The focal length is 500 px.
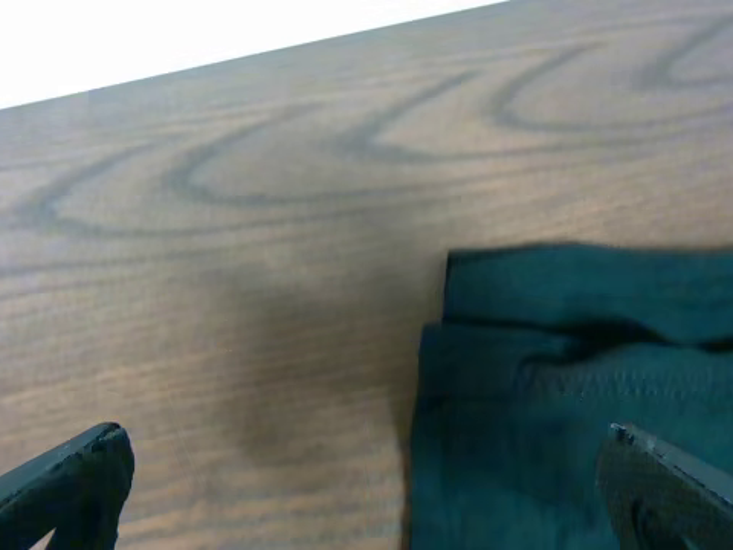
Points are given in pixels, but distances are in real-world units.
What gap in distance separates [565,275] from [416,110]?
0.142 metres

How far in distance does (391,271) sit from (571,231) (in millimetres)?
102

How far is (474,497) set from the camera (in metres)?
0.210

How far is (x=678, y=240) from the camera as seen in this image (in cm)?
26.5

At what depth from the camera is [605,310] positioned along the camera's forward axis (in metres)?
0.244

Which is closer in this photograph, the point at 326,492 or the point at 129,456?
the point at 129,456

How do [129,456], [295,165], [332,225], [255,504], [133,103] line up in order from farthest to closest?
1. [133,103]
2. [295,165]
3. [332,225]
4. [255,504]
5. [129,456]

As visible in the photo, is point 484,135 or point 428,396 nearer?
point 428,396

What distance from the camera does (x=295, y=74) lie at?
33.8 centimetres

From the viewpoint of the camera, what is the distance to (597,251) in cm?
26.2

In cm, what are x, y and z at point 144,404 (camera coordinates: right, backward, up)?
(-10.7, -23.9, -6.2)

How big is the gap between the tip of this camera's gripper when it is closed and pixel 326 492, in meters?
0.137

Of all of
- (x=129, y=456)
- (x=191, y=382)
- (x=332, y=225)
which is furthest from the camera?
(x=332, y=225)

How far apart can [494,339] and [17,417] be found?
0.234 meters

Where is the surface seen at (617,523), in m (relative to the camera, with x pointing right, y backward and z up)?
(0.046, -0.089, -0.045)

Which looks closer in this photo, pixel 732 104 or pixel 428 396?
pixel 428 396

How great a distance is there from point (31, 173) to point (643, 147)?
378mm

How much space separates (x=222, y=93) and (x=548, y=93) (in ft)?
0.707

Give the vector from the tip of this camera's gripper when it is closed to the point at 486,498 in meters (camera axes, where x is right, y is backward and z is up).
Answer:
(0.052, -0.115, -0.061)

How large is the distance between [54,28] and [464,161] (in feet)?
0.867

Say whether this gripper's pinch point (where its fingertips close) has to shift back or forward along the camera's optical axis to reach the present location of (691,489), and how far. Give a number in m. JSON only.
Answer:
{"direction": "back", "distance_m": 0.026}

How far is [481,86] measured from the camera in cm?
32.4

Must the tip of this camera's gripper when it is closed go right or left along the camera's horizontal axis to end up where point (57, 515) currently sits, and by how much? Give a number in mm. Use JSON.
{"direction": "left", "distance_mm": 46}

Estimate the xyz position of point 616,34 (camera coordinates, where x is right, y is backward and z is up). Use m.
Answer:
(0.173, -0.340, 0.167)

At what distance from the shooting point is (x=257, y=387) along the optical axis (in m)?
0.240

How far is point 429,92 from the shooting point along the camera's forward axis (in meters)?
0.324

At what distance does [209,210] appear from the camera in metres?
0.290
